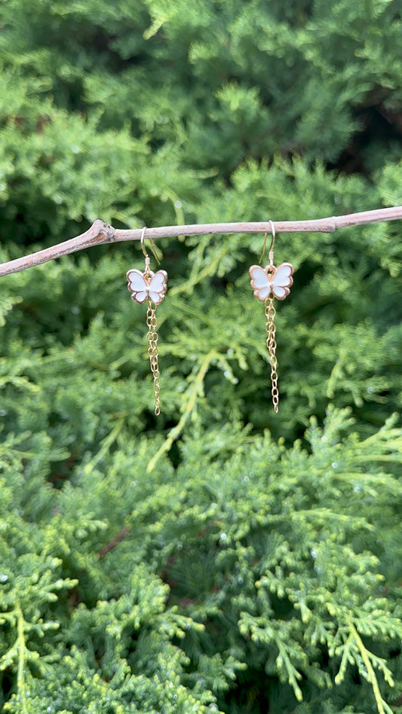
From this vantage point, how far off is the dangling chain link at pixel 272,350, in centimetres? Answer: Approximately 25.3 centimetres
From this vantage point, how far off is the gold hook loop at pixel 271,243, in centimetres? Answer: Approximately 25.0 centimetres
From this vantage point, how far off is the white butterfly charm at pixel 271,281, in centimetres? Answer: Approximately 24.2 centimetres
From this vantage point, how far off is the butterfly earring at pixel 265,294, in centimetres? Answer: Approximately 24.3 centimetres
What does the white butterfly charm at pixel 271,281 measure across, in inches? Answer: Approximately 0.5 inches
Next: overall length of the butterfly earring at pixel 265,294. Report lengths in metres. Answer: Approximately 0.062 metres
